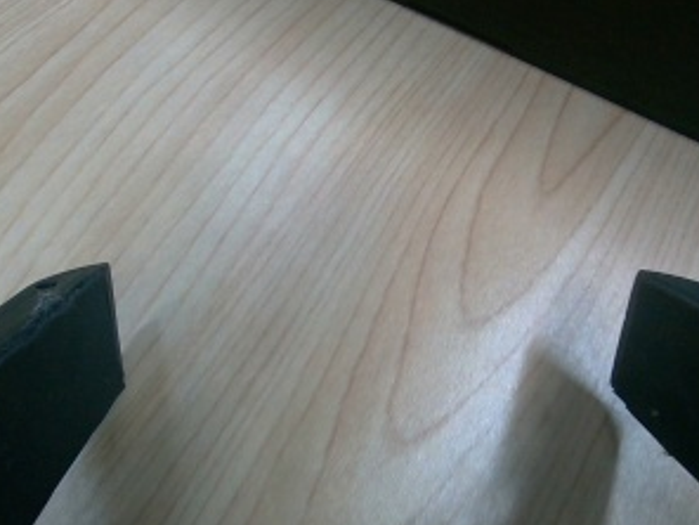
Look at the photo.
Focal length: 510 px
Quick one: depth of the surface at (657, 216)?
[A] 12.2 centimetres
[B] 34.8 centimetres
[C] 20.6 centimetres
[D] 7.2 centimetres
A
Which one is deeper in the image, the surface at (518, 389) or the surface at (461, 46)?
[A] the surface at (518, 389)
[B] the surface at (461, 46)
B
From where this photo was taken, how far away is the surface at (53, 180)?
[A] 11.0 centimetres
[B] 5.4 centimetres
A
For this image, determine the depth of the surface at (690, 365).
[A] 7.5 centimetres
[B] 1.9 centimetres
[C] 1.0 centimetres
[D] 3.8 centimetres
A
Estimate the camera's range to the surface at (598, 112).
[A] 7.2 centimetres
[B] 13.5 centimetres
B
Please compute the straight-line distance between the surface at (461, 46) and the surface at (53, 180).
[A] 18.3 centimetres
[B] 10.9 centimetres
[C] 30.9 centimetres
B
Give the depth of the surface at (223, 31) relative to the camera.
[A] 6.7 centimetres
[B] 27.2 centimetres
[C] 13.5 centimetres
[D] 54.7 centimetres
C
